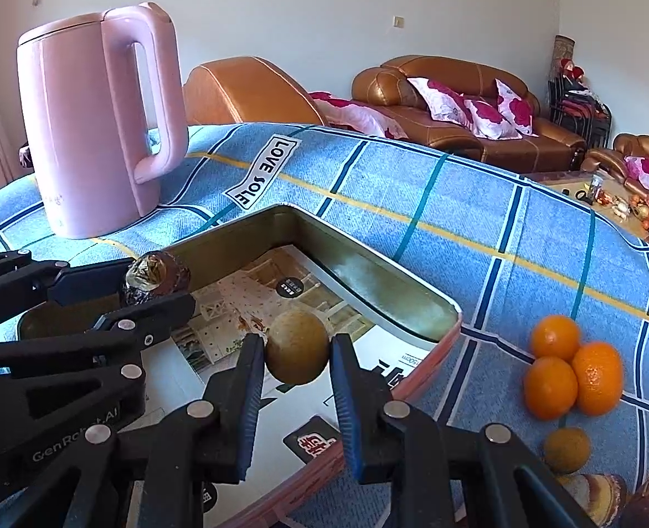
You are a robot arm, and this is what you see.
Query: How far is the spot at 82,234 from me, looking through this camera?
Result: About 271 mm.
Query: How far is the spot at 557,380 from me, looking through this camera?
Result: About 150 mm.
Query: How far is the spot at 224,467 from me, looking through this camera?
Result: About 62 mm.
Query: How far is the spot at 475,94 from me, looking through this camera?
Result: About 2306 mm.
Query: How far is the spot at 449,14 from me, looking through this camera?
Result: About 2148 mm.
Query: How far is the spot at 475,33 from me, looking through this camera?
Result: About 2327 mm.
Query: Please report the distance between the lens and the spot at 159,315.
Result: About 136 mm.
